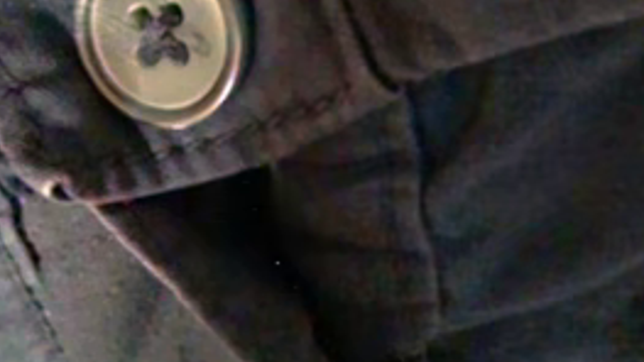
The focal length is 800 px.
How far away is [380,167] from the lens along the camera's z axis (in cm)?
9.4

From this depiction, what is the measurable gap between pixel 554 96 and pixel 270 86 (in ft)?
0.107

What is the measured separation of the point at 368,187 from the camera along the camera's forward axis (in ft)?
0.312

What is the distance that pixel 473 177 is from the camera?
3.72 inches

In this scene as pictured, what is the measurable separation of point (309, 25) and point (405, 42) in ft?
0.035

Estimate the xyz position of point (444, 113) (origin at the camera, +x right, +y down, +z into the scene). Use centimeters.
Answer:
(1.4, -0.8, 9.3)

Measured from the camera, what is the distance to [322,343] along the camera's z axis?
0.332 ft

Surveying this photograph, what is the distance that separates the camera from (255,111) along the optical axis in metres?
0.087

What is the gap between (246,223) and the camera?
100mm

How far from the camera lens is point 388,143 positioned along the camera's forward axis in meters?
0.093

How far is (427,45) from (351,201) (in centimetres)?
2.2

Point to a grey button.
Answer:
(160, 33)

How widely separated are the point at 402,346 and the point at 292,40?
0.043 m

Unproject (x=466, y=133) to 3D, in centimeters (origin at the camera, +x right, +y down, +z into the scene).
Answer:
(1.7, -0.6, 9.3)

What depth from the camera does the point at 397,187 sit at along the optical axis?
0.095 metres
